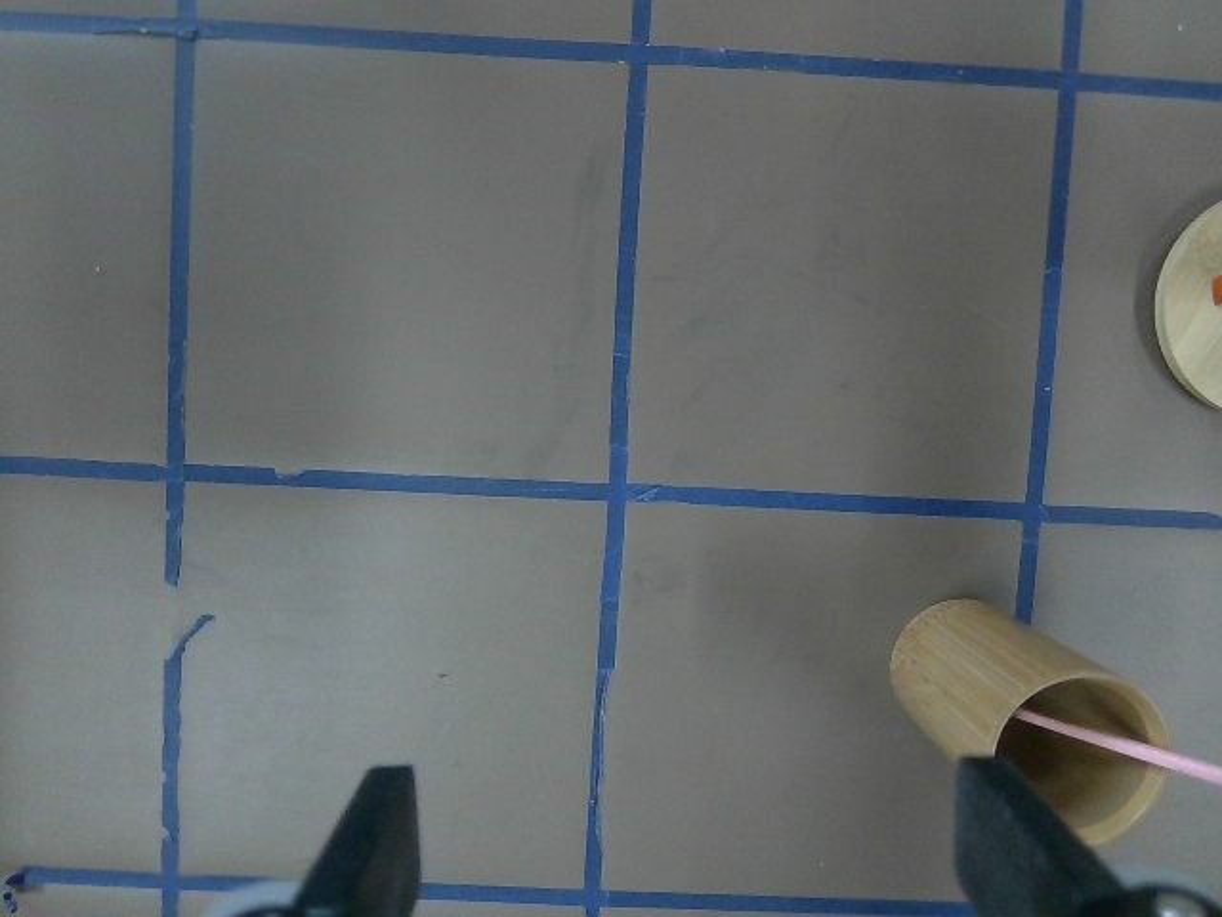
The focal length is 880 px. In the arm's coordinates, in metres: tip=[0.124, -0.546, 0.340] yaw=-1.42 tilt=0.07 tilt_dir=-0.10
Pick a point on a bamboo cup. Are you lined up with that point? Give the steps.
Bamboo cup: pixel (969, 663)
Going straight down, the gripper lands at: (628, 546)
Gap right in the picture ≈ 0.164 m
Gap up in the picture ≈ -0.051 m
Picture right, in the arm's axes = (cos(yaw), sin(yaw)) = (cos(-1.42), sin(-1.42)) = (0.150, -0.989)
Picture up, in the arm's axes = (-sin(yaw), cos(yaw)) = (0.989, 0.150)
Move = gap right · picture right + gap up · picture up = 0.164 · (0.150, -0.989) + (-0.051) · (0.989, 0.150) = (-0.026, -0.170) m
Goal = tip + move = (0.124, -0.546) + (-0.026, -0.170) = (0.098, -0.716) m
Distance to move = √((-0.026)² + (-0.170)²) = 0.172 m
Lined up (within 0.02 m)? 0.172 ≥ 0.02, so no
